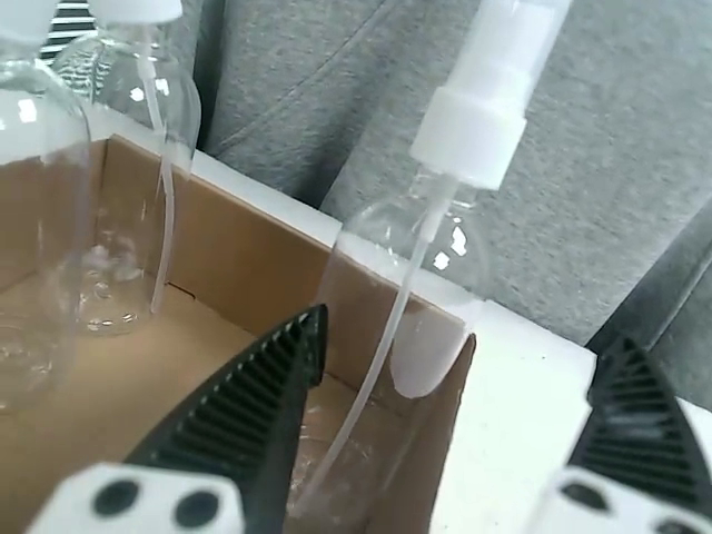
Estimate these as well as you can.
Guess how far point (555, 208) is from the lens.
26.7cm
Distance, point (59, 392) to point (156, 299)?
4.6cm
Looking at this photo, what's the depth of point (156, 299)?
19.0cm
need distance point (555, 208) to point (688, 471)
20.3cm
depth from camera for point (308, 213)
30.9cm
